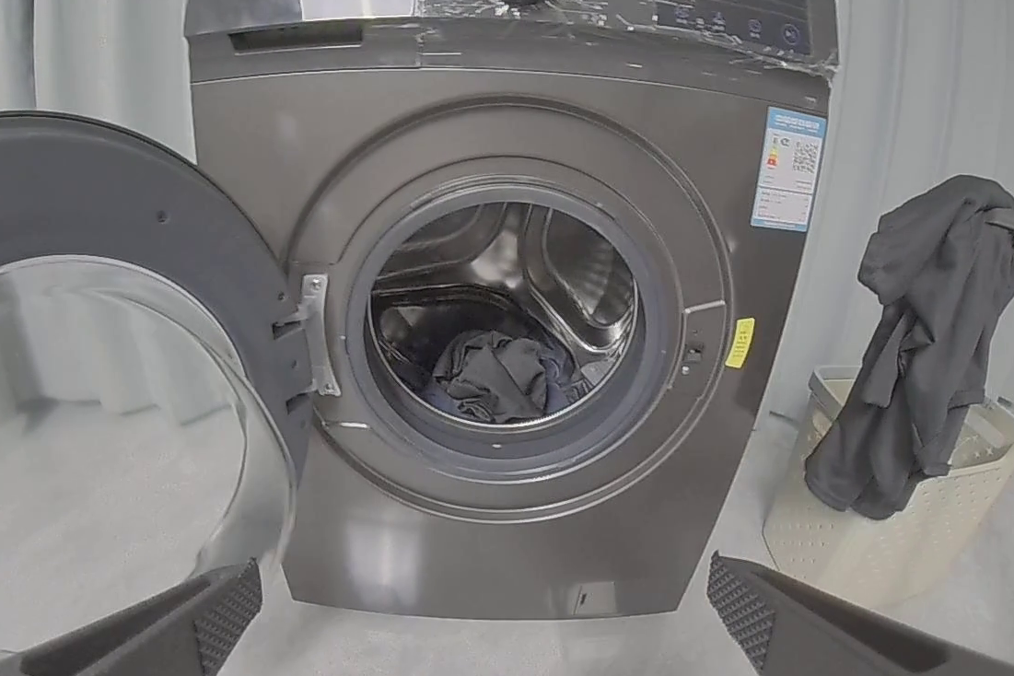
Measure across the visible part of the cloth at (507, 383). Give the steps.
Physical span: about 11.9 cm
Edges: (500, 424), (517, 336)
Apparent span = sqrt((517 - 500)^2 + (424 - 336)^2) = 90 px
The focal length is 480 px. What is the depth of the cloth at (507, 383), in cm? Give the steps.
Distance = focal length * physical span / apparent span = 480 * 11.9 / 90 = 63.5 cm
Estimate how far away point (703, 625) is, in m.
0.625
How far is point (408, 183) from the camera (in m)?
0.410
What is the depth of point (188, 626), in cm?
7.0
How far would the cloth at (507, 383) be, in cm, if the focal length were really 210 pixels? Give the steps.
Distance = focal length * physical span / apparent span = 210 * 11.9 / 90 = 27.8 cm
